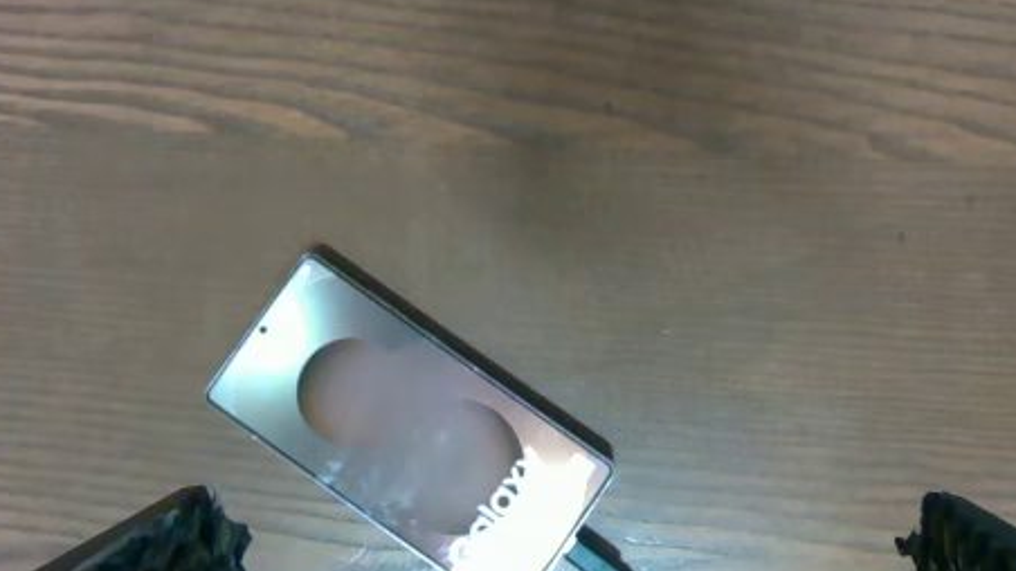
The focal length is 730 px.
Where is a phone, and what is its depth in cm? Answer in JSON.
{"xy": [421, 434], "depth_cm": 30.9}
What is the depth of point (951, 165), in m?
0.340
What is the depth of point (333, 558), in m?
0.311
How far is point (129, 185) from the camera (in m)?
0.325
